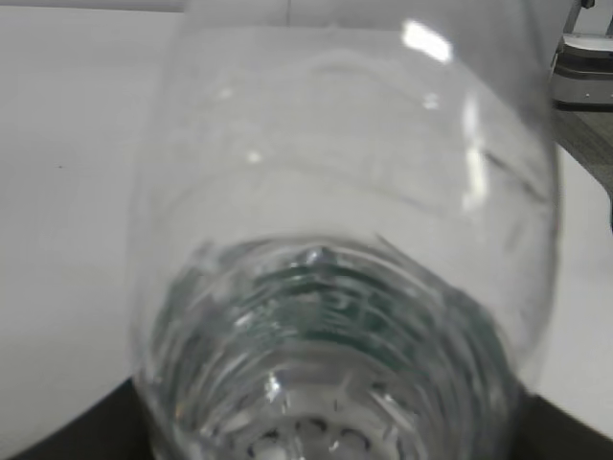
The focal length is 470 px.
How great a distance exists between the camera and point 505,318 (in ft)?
0.697

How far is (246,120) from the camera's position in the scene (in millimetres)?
342

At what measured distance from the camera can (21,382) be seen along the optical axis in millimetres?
172

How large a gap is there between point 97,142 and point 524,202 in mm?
278

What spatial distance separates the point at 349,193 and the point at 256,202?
5.6 centimetres

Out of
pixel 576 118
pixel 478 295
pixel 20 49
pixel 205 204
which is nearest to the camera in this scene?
pixel 478 295

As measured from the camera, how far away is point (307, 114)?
1.165 ft

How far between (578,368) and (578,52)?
93.85 inches

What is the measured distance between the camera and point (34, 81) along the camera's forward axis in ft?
1.287

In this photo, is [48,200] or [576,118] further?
[576,118]

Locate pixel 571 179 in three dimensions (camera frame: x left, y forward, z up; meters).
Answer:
(-0.177, 0.318, 0.023)

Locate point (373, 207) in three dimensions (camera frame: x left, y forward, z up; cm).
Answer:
(-3.8, 26.9, 0.4)

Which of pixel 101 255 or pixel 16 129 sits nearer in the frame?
pixel 101 255

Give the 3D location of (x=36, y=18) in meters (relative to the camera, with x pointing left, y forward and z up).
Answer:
(0.302, 0.532, 0.219)

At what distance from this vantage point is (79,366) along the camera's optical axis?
0.179 m

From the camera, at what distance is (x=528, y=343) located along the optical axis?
0.204 meters

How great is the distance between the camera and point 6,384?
171 millimetres

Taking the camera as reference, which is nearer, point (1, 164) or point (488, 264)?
point (488, 264)

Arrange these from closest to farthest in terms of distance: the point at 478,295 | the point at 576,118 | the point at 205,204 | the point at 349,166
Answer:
the point at 478,295 < the point at 205,204 < the point at 349,166 < the point at 576,118

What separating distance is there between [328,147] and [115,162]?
0.137m

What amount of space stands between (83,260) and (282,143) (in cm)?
14.7

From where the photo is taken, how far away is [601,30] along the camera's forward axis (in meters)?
2.286

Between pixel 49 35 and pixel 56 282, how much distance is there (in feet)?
1.242
